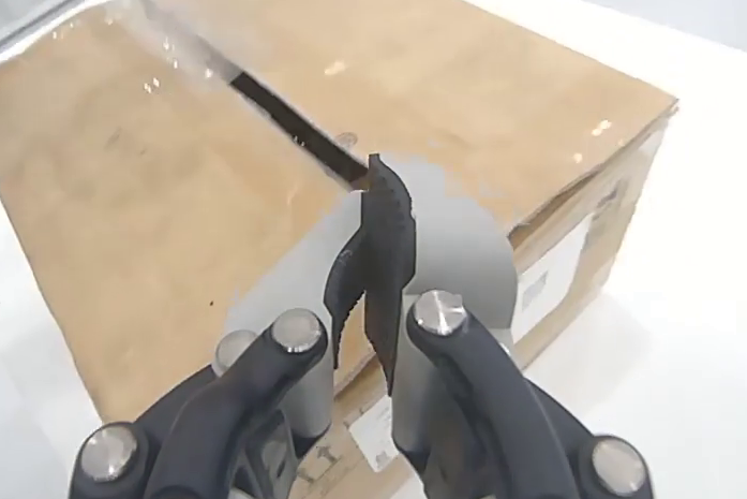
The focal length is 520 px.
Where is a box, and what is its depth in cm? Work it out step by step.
Pixel: (148, 189)
Endpoints: (1, 200), (673, 100)
Apparent span = sqrt((673 - 1)^2 + (200 - 100)^2) = 679 px
Actual span ≈ 29.9 cm
Distance from the camera = focal length * actual span / apparent span = 520 * 29.9 / 679 = 22.9 cm
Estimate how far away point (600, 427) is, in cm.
28.8
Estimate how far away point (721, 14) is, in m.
1.34
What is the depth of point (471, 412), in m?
0.07
